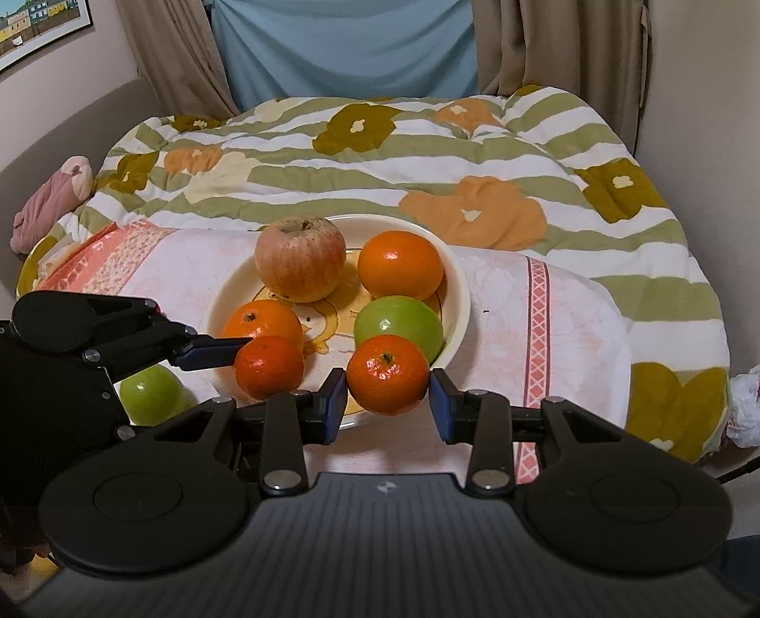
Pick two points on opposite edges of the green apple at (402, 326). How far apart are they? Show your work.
Real size ≈ 5.2 cm
Opposite edges: (356, 316), (442, 335)
Size in the image = √((442 − 356)² + (335 − 316)²) = 88 px
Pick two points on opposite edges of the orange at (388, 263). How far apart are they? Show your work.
Real size ≈ 6.1 cm
Opposite edges: (357, 262), (443, 267)
Size in the image = √((443 − 357)² + (267 − 262)²) = 86 px
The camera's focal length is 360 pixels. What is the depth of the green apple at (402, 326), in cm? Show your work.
Distance = focal length × real size / size in the image = 360 × 5.2 / 88 = 21.3 cm
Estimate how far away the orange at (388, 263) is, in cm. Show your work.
Distance = focal length × real size / size in the image = 360 × 6.1 / 86 = 25.5 cm
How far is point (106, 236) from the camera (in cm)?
44.2
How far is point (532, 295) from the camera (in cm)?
26.2
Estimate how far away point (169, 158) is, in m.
0.964
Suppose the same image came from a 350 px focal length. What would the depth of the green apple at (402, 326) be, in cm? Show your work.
Distance = focal length × real size / size in the image = 350 × 5.2 / 88 = 20.7 cm
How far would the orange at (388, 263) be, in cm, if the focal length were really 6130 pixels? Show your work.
Distance = focal length × real size / size in the image = 6130 × 6.1 / 86 = 434.8 cm
